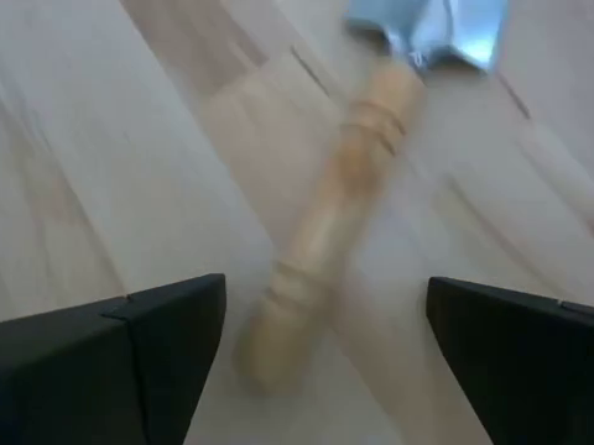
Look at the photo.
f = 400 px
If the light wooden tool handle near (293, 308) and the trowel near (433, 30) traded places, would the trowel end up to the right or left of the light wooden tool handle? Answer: Left
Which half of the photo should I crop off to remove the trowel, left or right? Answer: Right
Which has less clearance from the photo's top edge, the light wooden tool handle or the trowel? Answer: The trowel
